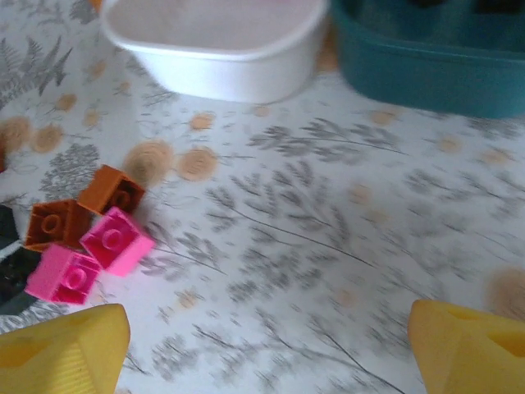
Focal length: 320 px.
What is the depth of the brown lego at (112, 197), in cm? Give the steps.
Physical span ≈ 3.5 cm
Edges: (91, 181), (132, 211)
Span in the image = √((132 - 91)² + (211 - 181)²) = 51 px
Depth = focal length · physical span / span in the image = 320 · 3.5 / 51 = 22.0 cm
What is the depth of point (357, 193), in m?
0.212
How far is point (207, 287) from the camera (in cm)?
20.4
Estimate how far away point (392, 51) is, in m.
0.172
